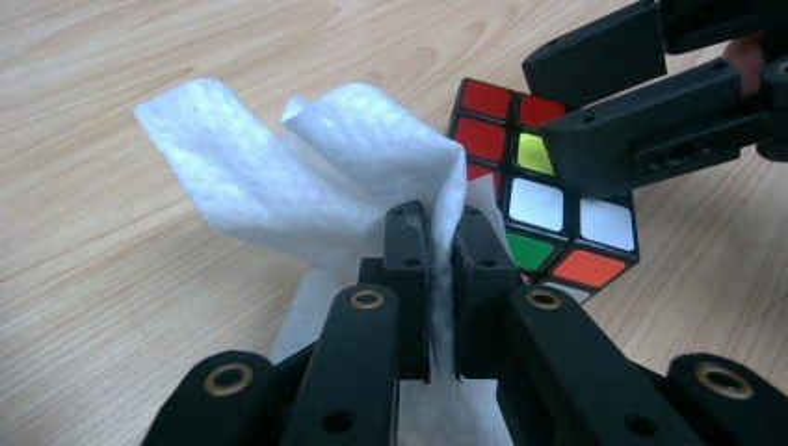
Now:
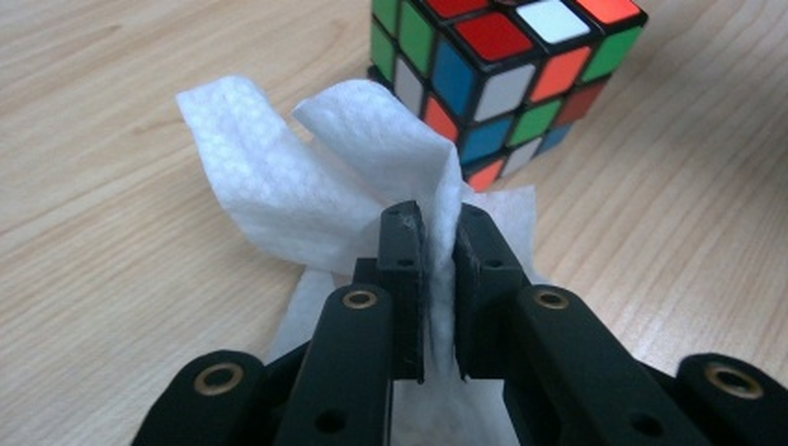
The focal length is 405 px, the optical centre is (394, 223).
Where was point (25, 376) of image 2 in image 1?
[127, 351]
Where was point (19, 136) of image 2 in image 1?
[114, 156]
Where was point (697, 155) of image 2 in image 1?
[672, 199]
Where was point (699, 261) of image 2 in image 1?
[673, 285]
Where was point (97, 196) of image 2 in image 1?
[179, 208]
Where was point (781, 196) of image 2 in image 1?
[739, 235]
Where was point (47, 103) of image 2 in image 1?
[135, 129]
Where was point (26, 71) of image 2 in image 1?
[118, 102]
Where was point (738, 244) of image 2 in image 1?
[705, 273]
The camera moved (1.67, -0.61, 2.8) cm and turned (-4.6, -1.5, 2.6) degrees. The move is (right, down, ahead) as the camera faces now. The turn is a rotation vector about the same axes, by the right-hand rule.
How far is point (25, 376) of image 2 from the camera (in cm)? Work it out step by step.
Match in image 1: (127, 351)
Lens distortion: small
Without the rotation = (127, 351) rotated by (4.6, 1.5, -2.6) degrees = (153, 325)
Shift in x = 153 - 25 = 128 px
Pixels from centre = 153 - 394 = -241 px
Depth = (focal length * move right - pixels from centre * move ahead) / shift = (405 * 1.67 - (-241) * 2.8) / 128 = (676.35 - (-674.8)) / 128 = 1351.15 / 128 = 10.6 cm
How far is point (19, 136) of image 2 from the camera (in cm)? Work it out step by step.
Match in image 1: (114, 156)
Lens distortion: small
Without the rotation = (114, 156) rotated by (4.6, 1.5, -2.6) degrees = (122, 136)
Shift in x = 122 - 19 = 103 px
Pixels from centre = 122 - 394 = -272 px
Depth = (focal length * move right - pixels from centre * move ahead) / shift = (405 * 1.67 - (-272) * 2.8) / 103 = (676.35 - (-761.6)) / 103 = 1437.95 / 103 = 14.0 cm
